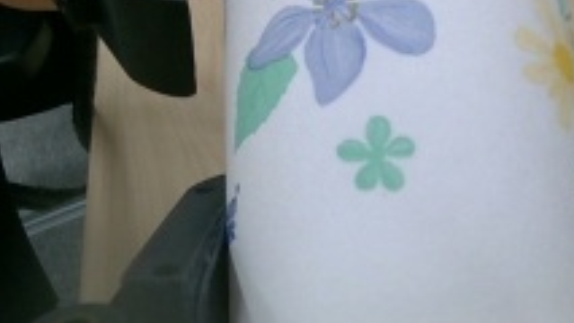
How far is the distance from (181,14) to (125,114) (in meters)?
0.27

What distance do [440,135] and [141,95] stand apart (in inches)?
12.57

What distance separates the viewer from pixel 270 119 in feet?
0.23

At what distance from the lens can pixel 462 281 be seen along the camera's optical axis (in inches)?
2.23

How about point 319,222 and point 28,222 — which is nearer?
point 319,222

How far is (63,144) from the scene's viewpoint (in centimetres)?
160.8

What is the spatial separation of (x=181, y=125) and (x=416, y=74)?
27.2 cm

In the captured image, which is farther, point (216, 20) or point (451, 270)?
point (216, 20)

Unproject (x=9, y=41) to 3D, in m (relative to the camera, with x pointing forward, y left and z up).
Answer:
(0.357, 0.157, 0.069)

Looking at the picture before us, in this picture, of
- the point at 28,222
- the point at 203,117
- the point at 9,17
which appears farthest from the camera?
the point at 28,222

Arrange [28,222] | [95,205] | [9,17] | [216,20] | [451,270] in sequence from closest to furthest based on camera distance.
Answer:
[451,270], [95,205], [9,17], [216,20], [28,222]

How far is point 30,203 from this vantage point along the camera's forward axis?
1.37 metres

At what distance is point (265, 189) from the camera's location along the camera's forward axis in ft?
0.22

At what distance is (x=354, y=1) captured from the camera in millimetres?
69

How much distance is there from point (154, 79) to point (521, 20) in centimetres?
6.3

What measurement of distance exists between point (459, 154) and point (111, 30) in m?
0.07

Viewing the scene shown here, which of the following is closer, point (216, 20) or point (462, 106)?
point (462, 106)

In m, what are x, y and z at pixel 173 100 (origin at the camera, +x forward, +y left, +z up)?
(0.347, 0.064, 0.035)

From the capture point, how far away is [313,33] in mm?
70

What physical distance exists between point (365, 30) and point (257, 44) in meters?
0.02

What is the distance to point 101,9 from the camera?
106 mm

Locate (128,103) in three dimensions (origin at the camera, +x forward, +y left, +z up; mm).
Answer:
(359, 92, 34)

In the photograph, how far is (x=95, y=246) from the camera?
0.27m
